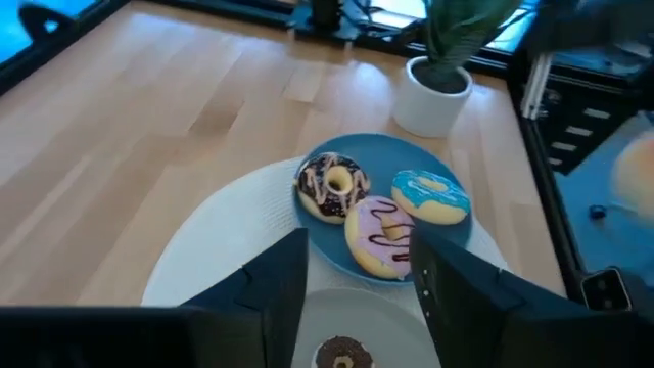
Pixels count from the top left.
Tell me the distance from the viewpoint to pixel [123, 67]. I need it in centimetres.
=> Somewhere near 48.9 cm.
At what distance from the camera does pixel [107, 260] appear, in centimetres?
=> 31.1 cm or so.
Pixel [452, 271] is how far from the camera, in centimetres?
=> Looks like 7.6 cm.
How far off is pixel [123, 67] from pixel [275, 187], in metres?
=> It comes to 0.320 m.
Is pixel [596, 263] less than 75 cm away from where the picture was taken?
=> Yes.
